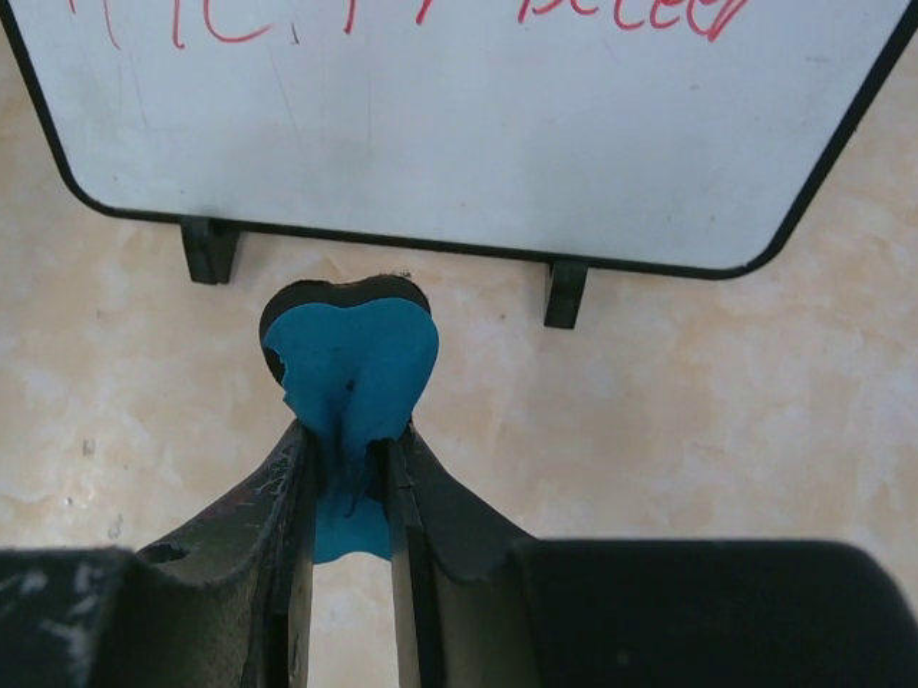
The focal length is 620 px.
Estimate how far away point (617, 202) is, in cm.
23.2
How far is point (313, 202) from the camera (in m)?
0.253
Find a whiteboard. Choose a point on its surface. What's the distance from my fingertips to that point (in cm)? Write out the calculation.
Where the fingertips would meet: pixel (359, 433), depth ≈ 14.9 cm
Whiteboard: pixel (456, 144), depth ≈ 22.6 cm
Ahead = object depth - fingertip depth = 22.6 - 14.9 = 7.7 cm
Right of the fingertips ≈ 3.3 cm
Down from the fingertips ≈ -9.5 cm
Total distance = √(ahead² + right² + down²) = √(7.7² + 3.3² + (-9.5)²) = 12.7 cm
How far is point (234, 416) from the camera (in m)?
0.277
